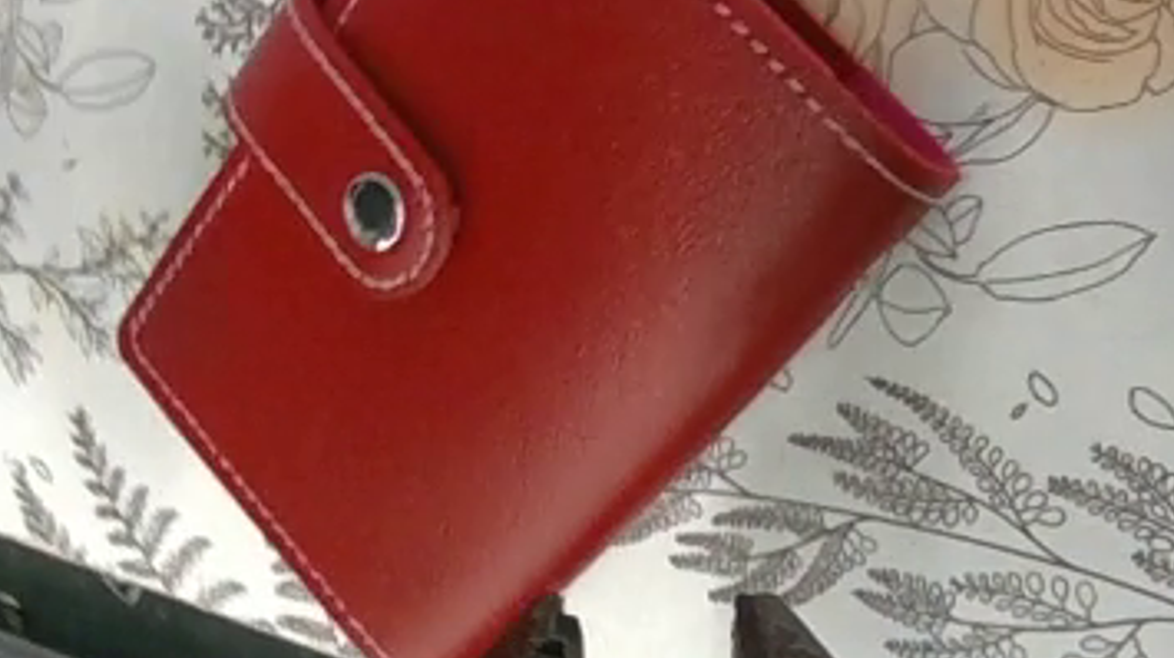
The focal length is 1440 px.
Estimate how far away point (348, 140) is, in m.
0.183
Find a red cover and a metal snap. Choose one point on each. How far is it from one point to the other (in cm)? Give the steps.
Red cover: pixel (577, 173), depth ≈ 17.4 cm
Metal snap: pixel (375, 206), depth ≈ 18.3 cm
Gap in the image plane ≈ 2.6 cm
Depth gap = 18.3 - 17.4 = 0.9 cm
Total distance = √(gap in the image plane² + depth gap²) = √(2.6² + 0.9²) = 2.8 cm
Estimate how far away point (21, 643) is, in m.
0.267
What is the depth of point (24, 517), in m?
0.255
